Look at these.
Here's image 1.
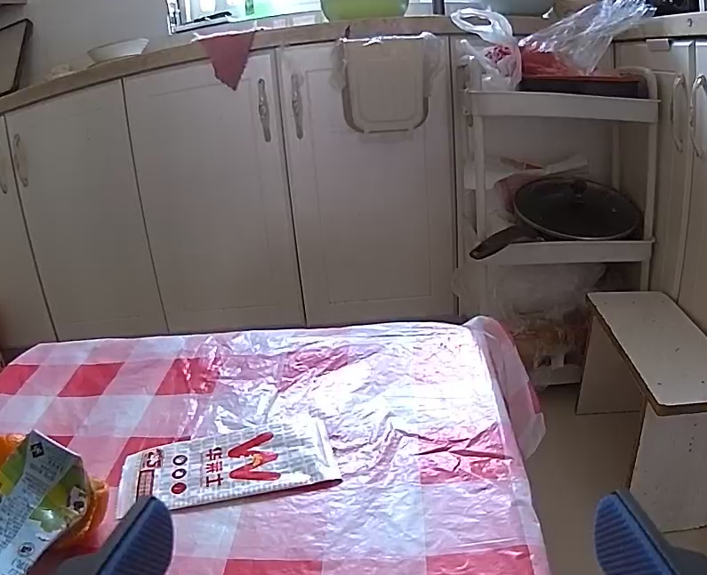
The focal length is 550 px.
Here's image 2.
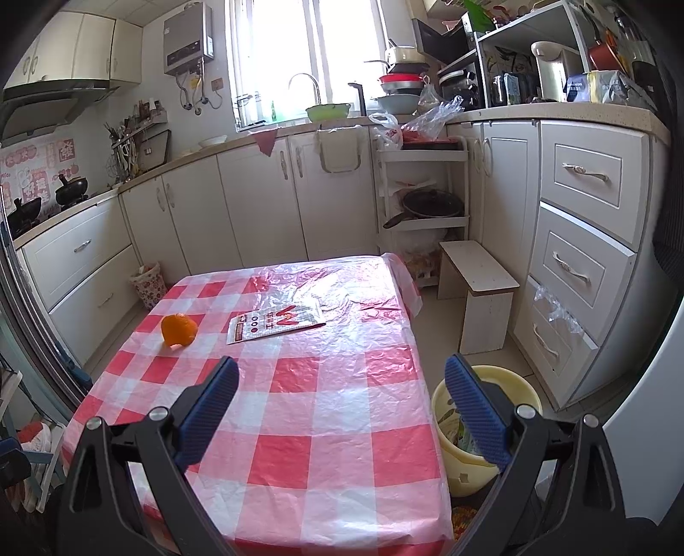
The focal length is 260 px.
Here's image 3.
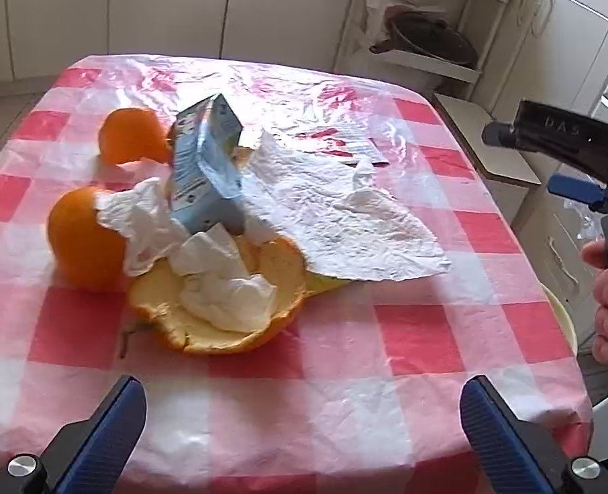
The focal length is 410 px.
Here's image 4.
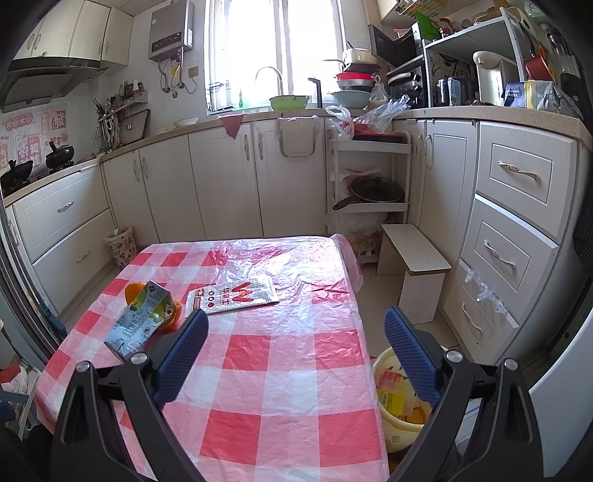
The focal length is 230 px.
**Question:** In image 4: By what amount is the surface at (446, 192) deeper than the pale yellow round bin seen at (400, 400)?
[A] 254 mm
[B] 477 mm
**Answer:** [A]

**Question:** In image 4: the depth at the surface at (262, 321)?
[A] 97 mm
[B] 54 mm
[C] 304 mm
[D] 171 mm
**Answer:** [C]

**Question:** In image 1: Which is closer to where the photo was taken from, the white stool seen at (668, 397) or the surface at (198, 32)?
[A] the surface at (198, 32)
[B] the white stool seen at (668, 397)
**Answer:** [B]

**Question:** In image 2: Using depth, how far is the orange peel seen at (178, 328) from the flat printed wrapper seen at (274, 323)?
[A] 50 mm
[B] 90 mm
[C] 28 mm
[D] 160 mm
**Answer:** [D]

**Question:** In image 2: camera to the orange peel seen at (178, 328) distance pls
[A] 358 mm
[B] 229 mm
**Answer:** [A]

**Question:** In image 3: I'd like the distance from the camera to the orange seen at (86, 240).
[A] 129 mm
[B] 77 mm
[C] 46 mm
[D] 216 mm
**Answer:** [D]

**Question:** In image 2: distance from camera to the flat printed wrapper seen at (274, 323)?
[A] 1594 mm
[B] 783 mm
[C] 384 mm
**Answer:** [C]

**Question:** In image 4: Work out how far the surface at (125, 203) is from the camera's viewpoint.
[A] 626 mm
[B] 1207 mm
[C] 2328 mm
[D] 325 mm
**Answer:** [B]

